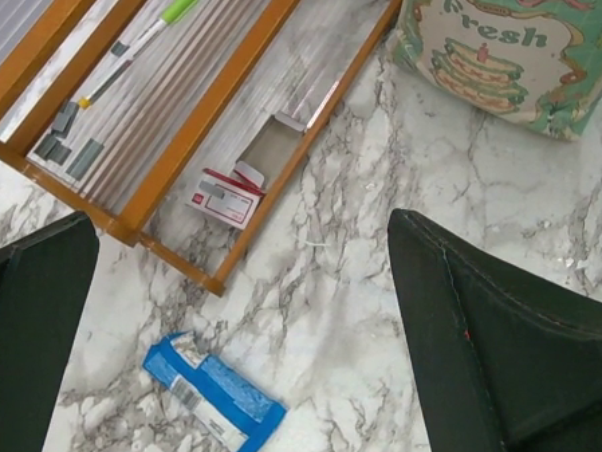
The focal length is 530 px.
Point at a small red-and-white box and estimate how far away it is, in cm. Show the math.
Position in the image: (229, 200)
Edge pixels: (197, 185), (253, 211)
Apparent size = √((253 − 197)² + (211 − 185)²) = 62 px
True size ≈ 6.3 cm
Depth = focal length × true size / apparent size = 530 × 6.3 / 62 = 53.9 cm
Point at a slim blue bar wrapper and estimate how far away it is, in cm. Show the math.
Position in the image: (229, 405)
Edge pixels: (162, 338), (264, 440)
Apparent size = √((264 − 162)² + (440 − 338)²) = 144 px
True size ≈ 12.8 cm
Depth = focal length × true size / apparent size = 530 × 12.8 / 144 = 47.1 cm
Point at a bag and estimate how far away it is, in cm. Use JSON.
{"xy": [531, 19], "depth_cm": 34.5}
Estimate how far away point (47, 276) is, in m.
0.115
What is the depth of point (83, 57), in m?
0.445
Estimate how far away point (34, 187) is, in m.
0.596
